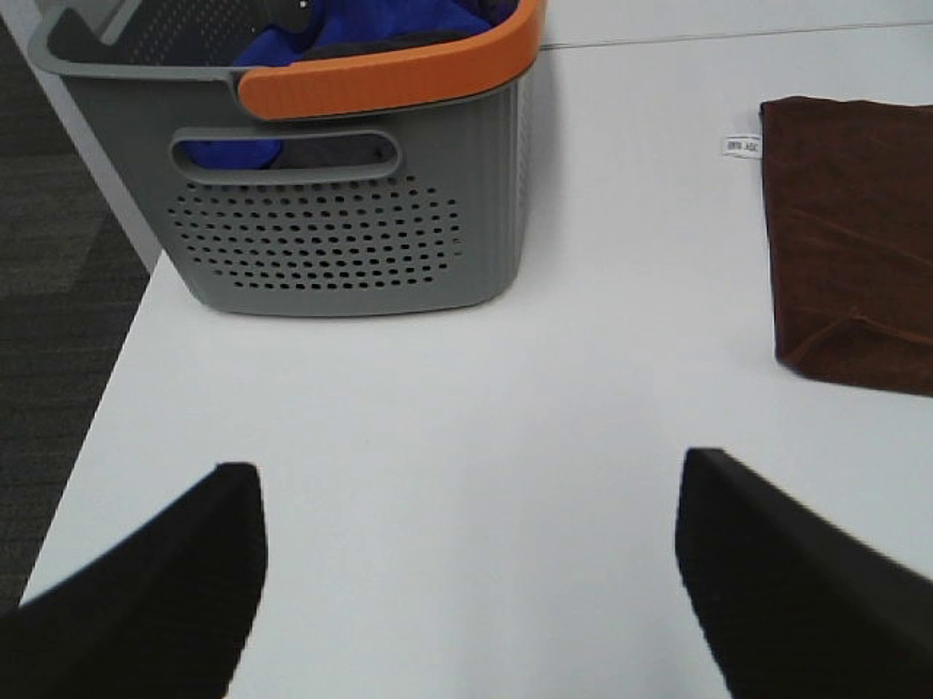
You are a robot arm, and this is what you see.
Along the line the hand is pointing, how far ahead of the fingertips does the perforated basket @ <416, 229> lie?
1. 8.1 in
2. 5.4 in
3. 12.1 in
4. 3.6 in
3
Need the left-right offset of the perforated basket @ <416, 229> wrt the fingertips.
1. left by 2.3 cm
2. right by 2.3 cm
1
